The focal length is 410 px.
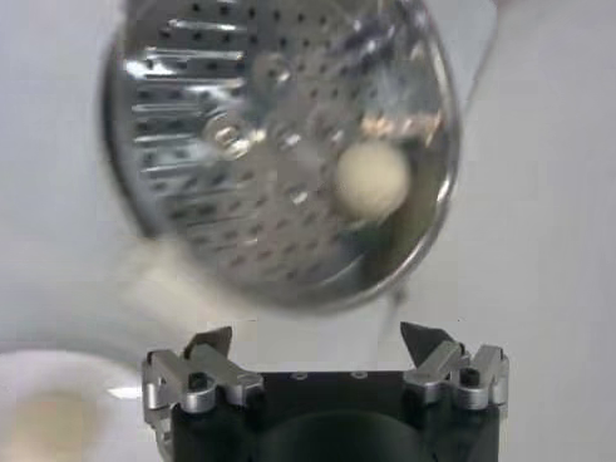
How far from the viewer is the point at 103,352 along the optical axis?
419mm

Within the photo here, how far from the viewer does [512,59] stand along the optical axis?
72.0 cm

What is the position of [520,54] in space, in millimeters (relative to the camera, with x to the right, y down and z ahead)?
(360, -300, 710)

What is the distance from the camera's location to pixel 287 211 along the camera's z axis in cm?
37.5

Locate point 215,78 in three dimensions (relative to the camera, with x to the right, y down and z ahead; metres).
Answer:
(-0.077, -0.125, 0.341)

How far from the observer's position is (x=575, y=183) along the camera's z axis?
530 mm

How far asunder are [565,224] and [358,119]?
30.8 centimetres

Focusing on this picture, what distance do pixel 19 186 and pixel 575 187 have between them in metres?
0.633

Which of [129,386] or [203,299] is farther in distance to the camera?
[129,386]

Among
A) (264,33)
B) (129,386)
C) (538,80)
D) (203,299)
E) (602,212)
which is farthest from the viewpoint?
(538,80)

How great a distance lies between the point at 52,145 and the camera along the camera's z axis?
405 mm

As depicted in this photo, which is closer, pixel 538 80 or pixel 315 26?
pixel 315 26

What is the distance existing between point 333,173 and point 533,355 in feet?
1.038

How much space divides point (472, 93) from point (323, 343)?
0.500 metres

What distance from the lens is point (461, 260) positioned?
2.030ft

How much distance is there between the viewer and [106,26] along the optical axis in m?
0.435

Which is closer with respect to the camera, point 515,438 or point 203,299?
point 203,299

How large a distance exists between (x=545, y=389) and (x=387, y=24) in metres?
0.412

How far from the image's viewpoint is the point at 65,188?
1.344 ft

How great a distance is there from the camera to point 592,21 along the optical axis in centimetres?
62.3

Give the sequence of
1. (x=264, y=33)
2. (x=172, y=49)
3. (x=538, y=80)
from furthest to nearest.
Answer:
(x=538, y=80)
(x=264, y=33)
(x=172, y=49)

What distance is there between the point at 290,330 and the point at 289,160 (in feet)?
0.817

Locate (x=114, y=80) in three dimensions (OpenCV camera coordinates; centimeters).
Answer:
(-13.2, -10.2, 28.0)
